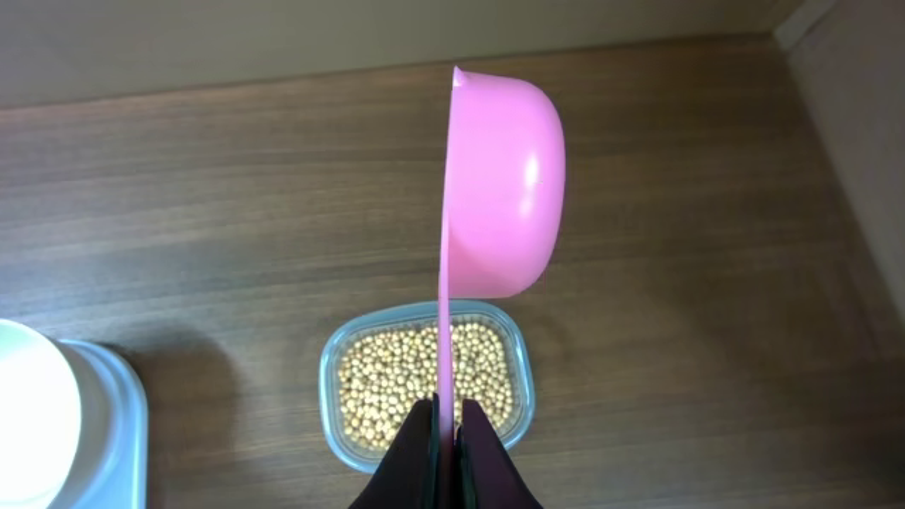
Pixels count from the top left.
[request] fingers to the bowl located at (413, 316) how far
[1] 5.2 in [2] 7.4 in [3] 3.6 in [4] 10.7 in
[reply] 4
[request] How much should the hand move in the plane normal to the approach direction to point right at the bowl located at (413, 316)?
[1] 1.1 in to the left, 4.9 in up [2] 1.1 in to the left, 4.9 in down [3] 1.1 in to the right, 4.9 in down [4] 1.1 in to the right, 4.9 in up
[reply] 2
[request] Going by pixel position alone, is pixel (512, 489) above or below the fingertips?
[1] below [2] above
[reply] 1
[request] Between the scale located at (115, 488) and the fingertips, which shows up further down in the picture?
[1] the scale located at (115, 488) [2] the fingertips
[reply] 1
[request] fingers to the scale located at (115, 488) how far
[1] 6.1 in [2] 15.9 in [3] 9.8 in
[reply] 2
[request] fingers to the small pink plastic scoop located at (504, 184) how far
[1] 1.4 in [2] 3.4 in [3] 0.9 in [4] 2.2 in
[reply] 4
